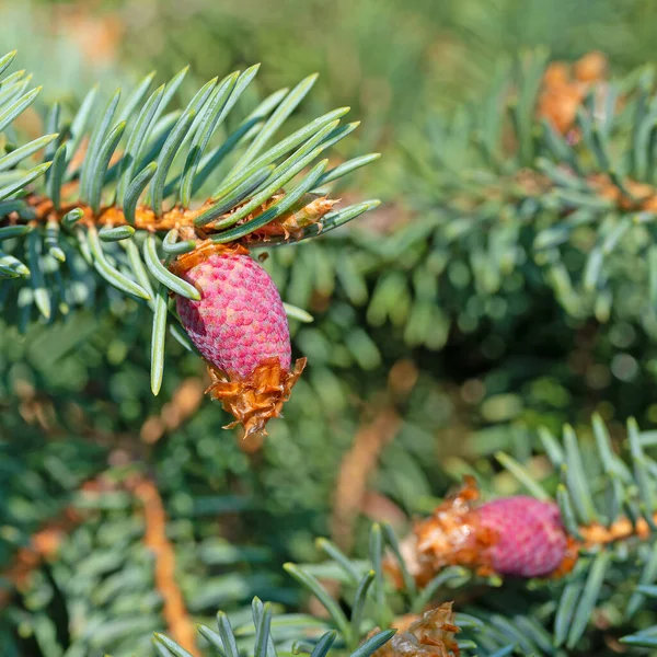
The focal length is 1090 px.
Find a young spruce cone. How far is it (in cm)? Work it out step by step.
Location: (240, 333)
Edges: (209, 243), (264, 434)
Apparent size = √((264 - 209)² + (434 - 243)²) = 199 px
Real size ≈ 2.4 cm
Depth = focal length × real size / apparent size = 1090 × 2.4 / 199 = 13.1 cm
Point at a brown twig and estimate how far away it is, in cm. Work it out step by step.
Location: (359, 473)
Edges: (334, 540), (384, 408)
Apparent size = √((384 - 334)² + (540 - 408)²) = 141 px
Real size ≈ 2.7 cm
Depth = focal length × real size / apparent size = 1090 × 2.7 / 141 = 20.9 cm
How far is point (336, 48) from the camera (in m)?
0.241
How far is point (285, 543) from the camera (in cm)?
19.2
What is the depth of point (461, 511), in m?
0.158
